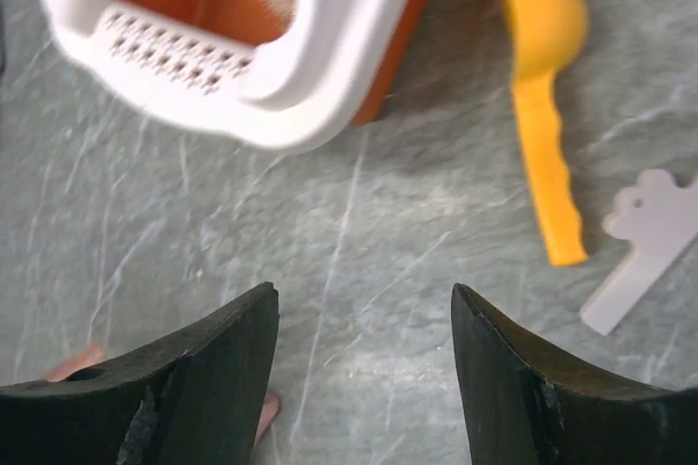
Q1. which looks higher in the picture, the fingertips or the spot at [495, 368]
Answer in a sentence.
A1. In the picture, the fingertips appear higher than the spot at [495, 368].

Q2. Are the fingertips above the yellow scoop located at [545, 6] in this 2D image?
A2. No.

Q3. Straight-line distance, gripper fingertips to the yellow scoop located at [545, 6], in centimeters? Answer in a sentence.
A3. The yellow scoop located at [545, 6] is located 19.6 centimeters from the end effector's fingertips.

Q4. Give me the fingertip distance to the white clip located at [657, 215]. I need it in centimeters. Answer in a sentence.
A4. Distance from the claw tips to the white clip located at [657, 215] is estimated at 21.1 centimeters.

